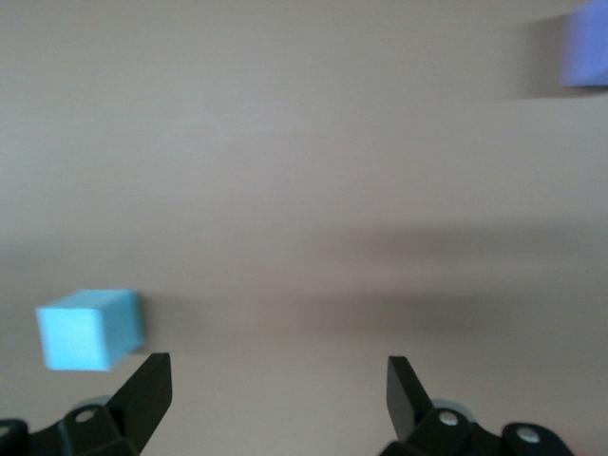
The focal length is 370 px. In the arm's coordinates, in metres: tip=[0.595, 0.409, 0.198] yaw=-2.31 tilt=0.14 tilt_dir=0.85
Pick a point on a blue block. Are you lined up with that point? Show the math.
Blue block: pixel (585, 59)
Spot straight below the gripper: (321, 265)
Gap right in the image: about 0.217 m
Gap up in the image: about 0.179 m
Image right, in the arm's axes = (cos(yaw), sin(yaw)) = (cos(-2.31), sin(-2.31)) = (-0.674, -0.739)
Image up, in the arm's axes = (-sin(yaw), cos(yaw)) = (0.739, -0.674)
Move = gap right * image right + gap up * image up = 0.217 * (-0.674, -0.739) + 0.179 * (0.739, -0.674) = (-0.014, -0.281) m
Goal = tip + move = (0.595, 0.409) + (-0.014, -0.281) = (0.581, 0.128) m
Length of the move = sqrt((-0.014)^2 + (-0.281)^2) = 0.281 m
Lined up (within 0.02 m)? 0.281 >= 0.02, so no
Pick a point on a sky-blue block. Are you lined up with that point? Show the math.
Sky-blue block: pixel (89, 328)
Spot straight below the gripper: (321, 265)
Gap right in the image: about -0.211 m
Gap up in the image: about -0.050 m
Image right, in the arm's axes = (cos(yaw), sin(yaw)) = (cos(-2.31), sin(-2.31)) = (-0.674, -0.739)
Image up, in the arm's axes = (-sin(yaw), cos(yaw)) = (0.739, -0.674)
Move = gap right * image right + gap up * image up = -0.211 * (-0.674, -0.739) + (-0.050) * (0.739, -0.674) = (0.105, 0.190) m
Goal = tip + move = (0.595, 0.409) + (0.105, 0.190) = (0.700, 0.599) m
Length of the move = sqrt(0.105^2 + 0.190^2) = 0.217 m
Lined up (within 0.02 m)? 0.217 >= 0.02, so no
